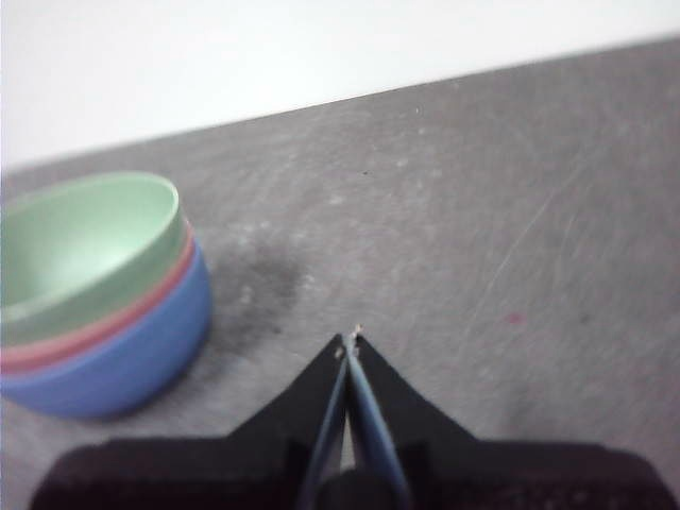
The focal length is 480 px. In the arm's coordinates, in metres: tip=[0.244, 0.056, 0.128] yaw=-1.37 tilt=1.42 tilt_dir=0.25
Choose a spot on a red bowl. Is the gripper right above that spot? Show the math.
Red bowl: at (36, 355)
Going straight down, the gripper lands: below the picture
Offset right in the picture ≈ -0.169 m
Offset up in the picture ≈ 0.077 m
Picture right, in the arm's axes = (cos(yaw), sin(yaw)) = (cos(-1.37), sin(-1.37)) = (0.199, -0.980)
Picture up, in the arm's axes = (-sin(yaw), cos(yaw)) = (0.980, 0.199)
Move = offset right × picture right + offset up × picture up = -0.169 × (0.199, -0.980) + 0.077 × (0.980, 0.199) = (0.042, 0.181) m
Target = tip + move = (0.244, 0.056) + (0.042, 0.181) = (0.286, 0.237) m
Distance to move = √(0.042² + 0.181²) = 0.186 m
Lined up (within 0.02 m)? 0.186 ≥ 0.02, so no
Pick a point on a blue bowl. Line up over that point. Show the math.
Blue bowl: at (107, 379)
Going straight down, the gripper lands: below the picture
Offset right in the picture ≈ -0.153 m
Offset up in the picture ≈ 0.089 m
Picture right, in the arm's axes = (cos(yaw), sin(yaw)) = (cos(-1.37), sin(-1.37)) = (0.199, -0.980)
Picture up, in the arm's axes = (-sin(yaw), cos(yaw)) = (0.980, 0.199)
Move = offset right × picture right + offset up × picture up = -0.153 × (0.199, -0.980) + 0.089 × (0.980, 0.199) = (0.057, 0.168) m
Target = tip + move = (0.244, 0.056) + (0.057, 0.168) = (0.301, 0.224) m
Distance to move = √(0.057² + 0.168²) = 0.177 m
Already lined up (within 0.02 m)? 0.177 ≥ 0.02, so no
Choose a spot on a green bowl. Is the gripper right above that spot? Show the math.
Green bowl: at (90, 241)
Going straight down, the gripper lands: below the picture
Offset right in the picture ≈ -0.212 m
Offset up in the picture ≈ 0.217 m
Picture right, in the arm's axes = (cos(yaw), sin(yaw)) = (cos(-1.37), sin(-1.37)) = (0.199, -0.980)
Picture up, in the arm's axes = (-sin(yaw), cos(yaw)) = (0.980, 0.199)
Move = offset right × picture right + offset up × picture up = -0.212 × (0.199, -0.980) + 0.217 × (0.980, 0.199) = (0.170, 0.251) m
Target = tip + move = (0.244, 0.056) + (0.170, 0.251) = (0.414, 0.307) m
Distance to move = √(0.170² + 0.251²) = 0.303 m
Lined up (within 0.02 m)? 0.303 ≥ 0.02, so no
